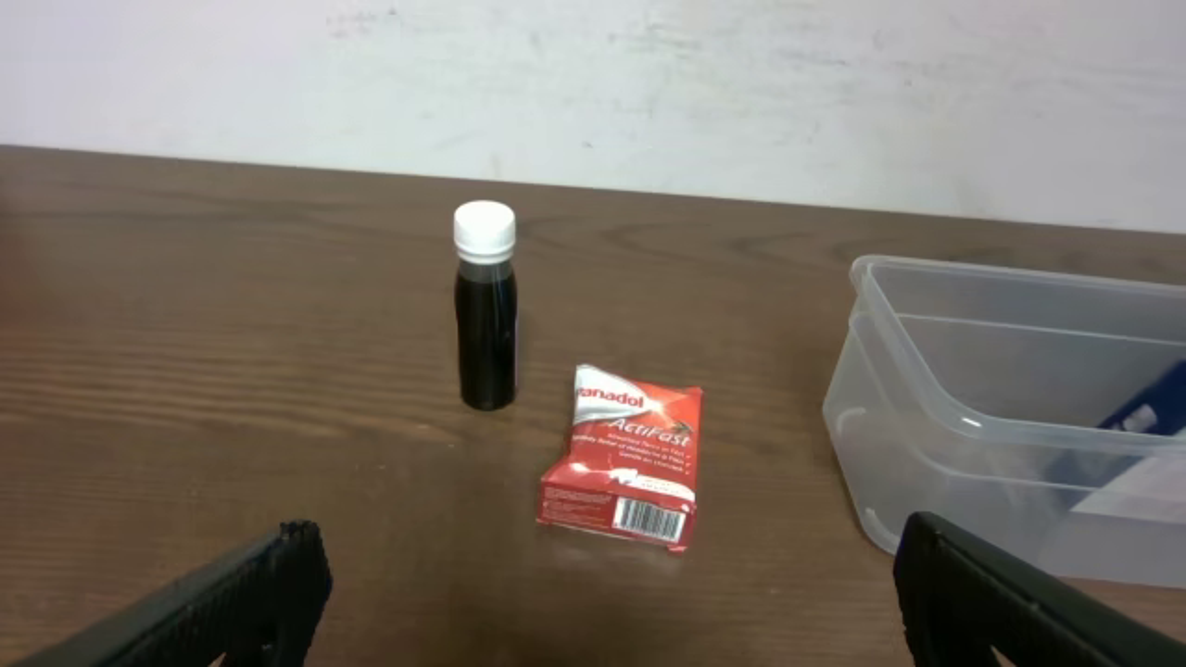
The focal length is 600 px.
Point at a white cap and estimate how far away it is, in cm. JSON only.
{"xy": [484, 219], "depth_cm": 28.9}
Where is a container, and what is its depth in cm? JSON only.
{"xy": [997, 354], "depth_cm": 35.0}
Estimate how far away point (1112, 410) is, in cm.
37.0
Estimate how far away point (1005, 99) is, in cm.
54.2
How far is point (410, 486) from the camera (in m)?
0.292
